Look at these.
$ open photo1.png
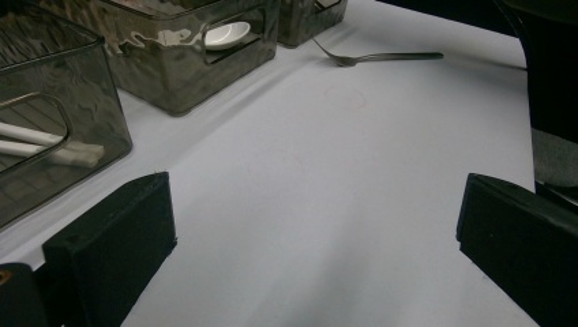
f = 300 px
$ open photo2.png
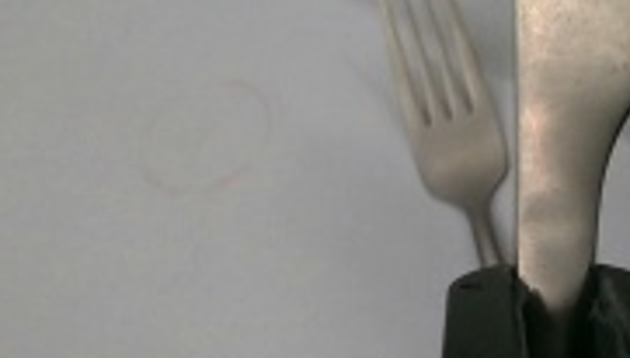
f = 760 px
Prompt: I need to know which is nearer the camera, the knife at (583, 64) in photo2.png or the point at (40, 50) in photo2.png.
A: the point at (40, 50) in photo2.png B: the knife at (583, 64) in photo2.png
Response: B

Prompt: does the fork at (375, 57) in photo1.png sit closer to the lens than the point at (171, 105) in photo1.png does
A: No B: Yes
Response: A

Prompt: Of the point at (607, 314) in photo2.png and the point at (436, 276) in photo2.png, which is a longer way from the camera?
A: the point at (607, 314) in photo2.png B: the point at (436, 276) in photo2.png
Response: B

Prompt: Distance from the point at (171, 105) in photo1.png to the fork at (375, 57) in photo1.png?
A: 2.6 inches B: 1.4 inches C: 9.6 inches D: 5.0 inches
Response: C

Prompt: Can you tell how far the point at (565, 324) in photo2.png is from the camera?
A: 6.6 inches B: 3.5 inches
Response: B

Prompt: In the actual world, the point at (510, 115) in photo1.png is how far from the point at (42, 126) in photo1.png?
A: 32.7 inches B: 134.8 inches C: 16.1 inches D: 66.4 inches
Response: C

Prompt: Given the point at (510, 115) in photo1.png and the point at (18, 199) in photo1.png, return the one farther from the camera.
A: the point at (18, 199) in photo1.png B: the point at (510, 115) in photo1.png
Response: B

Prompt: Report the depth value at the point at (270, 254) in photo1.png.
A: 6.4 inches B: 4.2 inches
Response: A

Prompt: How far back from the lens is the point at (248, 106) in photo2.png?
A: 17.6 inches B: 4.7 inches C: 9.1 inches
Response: C

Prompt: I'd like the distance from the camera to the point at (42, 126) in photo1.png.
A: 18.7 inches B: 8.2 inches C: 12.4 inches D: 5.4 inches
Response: B

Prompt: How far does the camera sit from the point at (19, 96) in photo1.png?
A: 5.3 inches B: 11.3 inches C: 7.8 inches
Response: A

